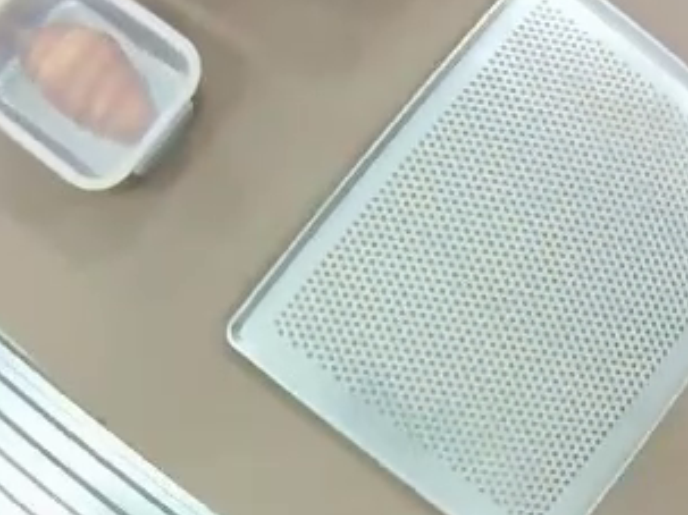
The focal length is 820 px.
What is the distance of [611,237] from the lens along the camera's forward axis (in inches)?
24.63

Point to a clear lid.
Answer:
[82,76]

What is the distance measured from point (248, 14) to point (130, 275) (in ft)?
0.761

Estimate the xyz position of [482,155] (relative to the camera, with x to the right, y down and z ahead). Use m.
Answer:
(0.107, -0.081, 0.637)

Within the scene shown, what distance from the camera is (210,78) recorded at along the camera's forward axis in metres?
0.653

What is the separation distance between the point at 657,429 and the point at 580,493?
8.0 centimetres

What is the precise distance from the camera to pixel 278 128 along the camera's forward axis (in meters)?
0.646

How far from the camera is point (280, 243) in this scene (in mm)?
634

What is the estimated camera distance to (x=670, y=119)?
63.8cm

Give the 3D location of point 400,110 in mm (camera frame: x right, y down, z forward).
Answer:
(43, -117, 642)

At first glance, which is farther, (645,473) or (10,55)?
(10,55)

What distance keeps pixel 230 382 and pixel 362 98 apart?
0.800 ft

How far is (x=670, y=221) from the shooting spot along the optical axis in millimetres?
626

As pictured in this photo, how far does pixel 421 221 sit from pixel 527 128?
0.115m

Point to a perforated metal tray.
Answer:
[534,266]

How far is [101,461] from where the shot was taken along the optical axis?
0.756 meters

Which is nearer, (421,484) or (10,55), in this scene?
(421,484)

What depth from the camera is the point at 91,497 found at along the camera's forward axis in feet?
2.466
